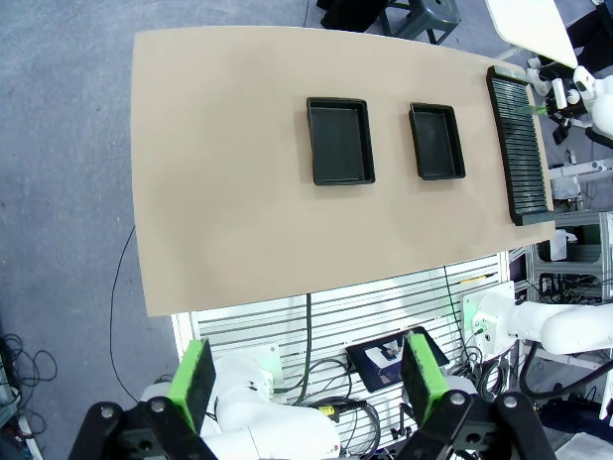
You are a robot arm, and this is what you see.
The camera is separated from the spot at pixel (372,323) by 92.1 centimetres.
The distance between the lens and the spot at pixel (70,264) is 132.4 centimetres.
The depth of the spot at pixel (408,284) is 95.2 centimetres.
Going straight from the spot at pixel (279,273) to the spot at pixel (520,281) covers 212.1 centimetres.
